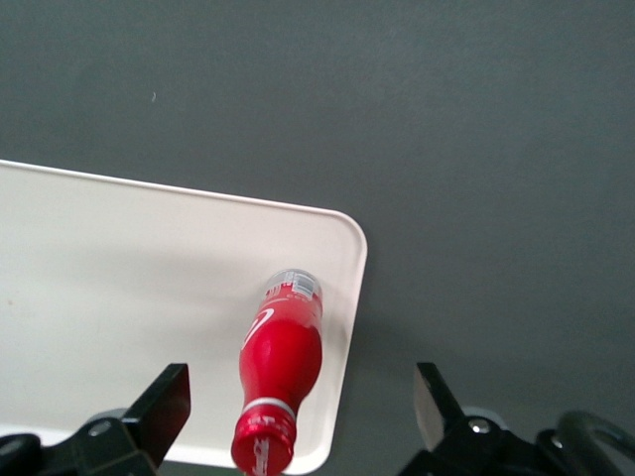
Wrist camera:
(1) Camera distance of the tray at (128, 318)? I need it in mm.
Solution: 326 mm from the camera.
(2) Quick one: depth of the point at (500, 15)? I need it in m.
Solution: It's about 0.283 m away.
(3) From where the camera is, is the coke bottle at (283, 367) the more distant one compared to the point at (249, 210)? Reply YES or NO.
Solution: NO
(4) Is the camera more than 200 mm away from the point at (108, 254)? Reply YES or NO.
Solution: YES
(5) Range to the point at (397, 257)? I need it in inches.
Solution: Approximately 12.6 in.
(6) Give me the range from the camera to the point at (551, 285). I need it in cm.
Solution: 32.9 cm, roughly.
